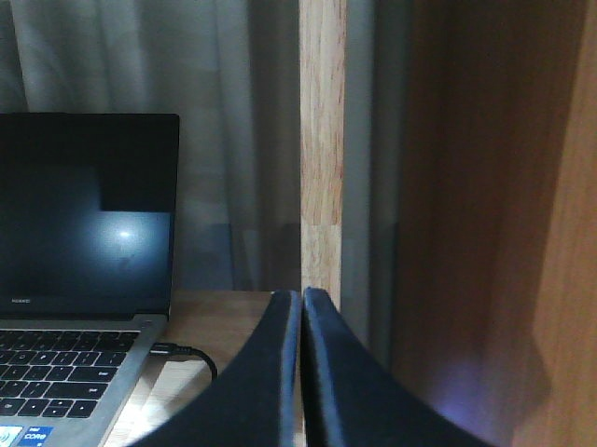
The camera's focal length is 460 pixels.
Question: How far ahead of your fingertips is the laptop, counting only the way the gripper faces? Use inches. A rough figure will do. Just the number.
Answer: 15

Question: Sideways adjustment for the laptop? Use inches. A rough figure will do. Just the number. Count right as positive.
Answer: -9

